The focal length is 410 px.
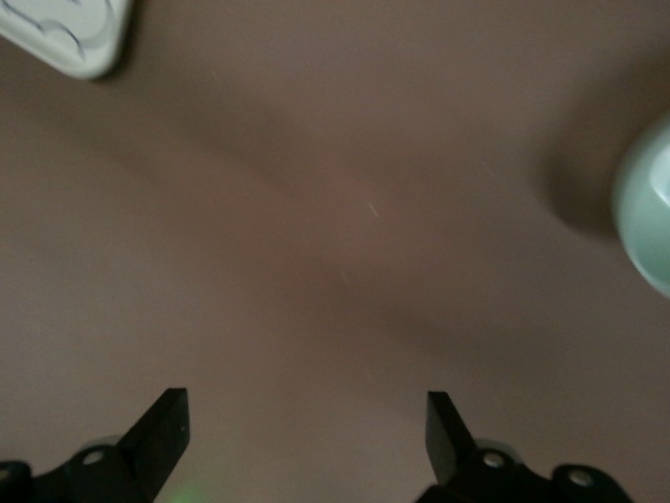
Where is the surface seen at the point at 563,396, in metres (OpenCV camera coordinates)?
(0.194, 0.123, 0.345)

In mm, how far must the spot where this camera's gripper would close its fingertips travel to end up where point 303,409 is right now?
264

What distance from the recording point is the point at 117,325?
400 mm

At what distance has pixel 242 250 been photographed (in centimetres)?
33.5

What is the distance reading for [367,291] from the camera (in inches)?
13.04

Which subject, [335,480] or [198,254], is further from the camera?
[335,480]

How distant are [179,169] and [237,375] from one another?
8.21 inches

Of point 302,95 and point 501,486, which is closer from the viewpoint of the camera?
point 501,486

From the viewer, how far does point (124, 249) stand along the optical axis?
1.168ft

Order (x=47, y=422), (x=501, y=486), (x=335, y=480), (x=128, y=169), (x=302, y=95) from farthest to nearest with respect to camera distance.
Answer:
(x=47, y=422) → (x=335, y=480) → (x=128, y=169) → (x=302, y=95) → (x=501, y=486)

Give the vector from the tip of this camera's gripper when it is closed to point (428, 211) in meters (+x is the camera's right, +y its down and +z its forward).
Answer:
(0.076, -0.090, 0.128)

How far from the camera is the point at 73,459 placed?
10.3cm

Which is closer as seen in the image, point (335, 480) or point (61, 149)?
point (61, 149)

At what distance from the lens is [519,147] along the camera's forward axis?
261 mm

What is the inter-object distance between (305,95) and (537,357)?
0.274 meters

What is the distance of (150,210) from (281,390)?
0.685 feet

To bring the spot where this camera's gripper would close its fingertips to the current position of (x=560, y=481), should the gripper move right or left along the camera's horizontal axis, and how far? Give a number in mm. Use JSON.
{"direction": "right", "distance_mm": 64}

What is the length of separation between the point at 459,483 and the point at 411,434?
0.330 metres

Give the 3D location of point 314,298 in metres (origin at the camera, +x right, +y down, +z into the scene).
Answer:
(-0.019, 0.038, 0.343)

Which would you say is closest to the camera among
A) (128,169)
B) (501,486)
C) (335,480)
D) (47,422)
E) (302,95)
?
(501,486)

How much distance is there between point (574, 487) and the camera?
0.304ft

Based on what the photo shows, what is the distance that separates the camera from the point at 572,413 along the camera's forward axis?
352 millimetres

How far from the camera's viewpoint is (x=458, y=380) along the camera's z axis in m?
0.357

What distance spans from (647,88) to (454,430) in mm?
238

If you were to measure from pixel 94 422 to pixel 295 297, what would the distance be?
1.096 ft

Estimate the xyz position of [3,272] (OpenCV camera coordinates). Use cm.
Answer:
(-32.9, 2.0, 39.5)

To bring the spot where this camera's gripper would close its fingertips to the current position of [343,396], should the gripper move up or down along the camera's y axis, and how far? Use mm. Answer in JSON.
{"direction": "down", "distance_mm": 78}
